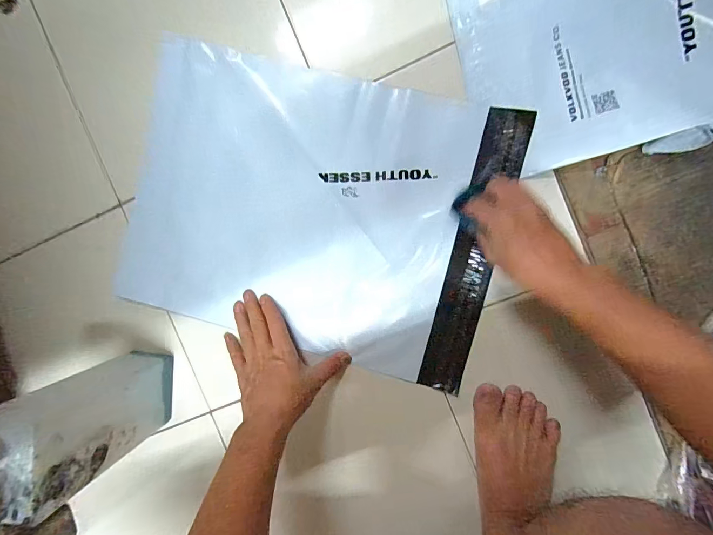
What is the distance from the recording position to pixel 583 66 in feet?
1.348

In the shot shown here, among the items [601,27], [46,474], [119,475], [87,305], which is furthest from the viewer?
[87,305]

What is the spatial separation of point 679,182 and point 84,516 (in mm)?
893

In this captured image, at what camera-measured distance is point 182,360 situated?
1.660 ft

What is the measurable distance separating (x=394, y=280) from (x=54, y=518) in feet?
1.832

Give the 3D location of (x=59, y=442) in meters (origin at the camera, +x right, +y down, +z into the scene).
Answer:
(-0.273, 0.160, 0.339)

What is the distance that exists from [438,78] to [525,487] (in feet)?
1.566

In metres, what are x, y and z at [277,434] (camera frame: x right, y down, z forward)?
(-0.079, 0.166, 0.368)

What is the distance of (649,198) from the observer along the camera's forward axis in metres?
0.413

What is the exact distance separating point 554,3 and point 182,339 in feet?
1.996

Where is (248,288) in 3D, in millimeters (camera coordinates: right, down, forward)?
(-142, 27, 484)

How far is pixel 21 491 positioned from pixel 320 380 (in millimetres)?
279

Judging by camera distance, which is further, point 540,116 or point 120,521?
point 120,521

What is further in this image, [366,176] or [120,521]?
[120,521]

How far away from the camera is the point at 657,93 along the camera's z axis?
1.308 feet

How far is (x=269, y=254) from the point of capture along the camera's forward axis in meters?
0.476

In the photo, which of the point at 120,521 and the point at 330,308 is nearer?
the point at 330,308

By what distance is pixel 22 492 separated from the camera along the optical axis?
1.034 ft

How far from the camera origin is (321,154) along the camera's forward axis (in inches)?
17.86

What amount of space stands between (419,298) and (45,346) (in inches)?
23.07

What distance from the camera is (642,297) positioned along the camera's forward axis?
42.4 centimetres

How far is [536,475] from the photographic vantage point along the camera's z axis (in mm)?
416

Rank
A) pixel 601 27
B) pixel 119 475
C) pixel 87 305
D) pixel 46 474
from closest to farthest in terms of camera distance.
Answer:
pixel 46 474 < pixel 601 27 < pixel 119 475 < pixel 87 305
